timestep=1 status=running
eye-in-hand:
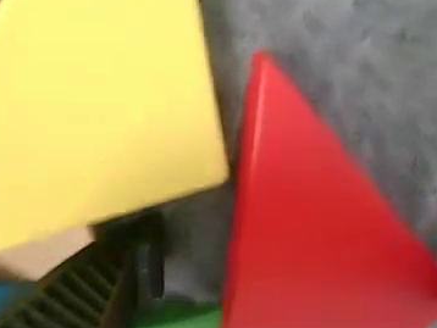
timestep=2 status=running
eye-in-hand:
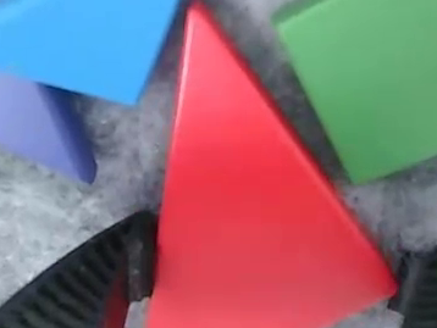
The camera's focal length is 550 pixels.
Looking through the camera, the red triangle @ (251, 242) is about 4.2 inches away.
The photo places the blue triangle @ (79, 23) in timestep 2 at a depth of 3.3 inches.
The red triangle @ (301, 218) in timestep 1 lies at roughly 4.2 inches from the camera.
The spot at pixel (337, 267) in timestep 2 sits 4.3 inches from the camera.
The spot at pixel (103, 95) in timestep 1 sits 3.4 inches from the camera.
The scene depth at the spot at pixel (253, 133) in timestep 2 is 3.8 inches.
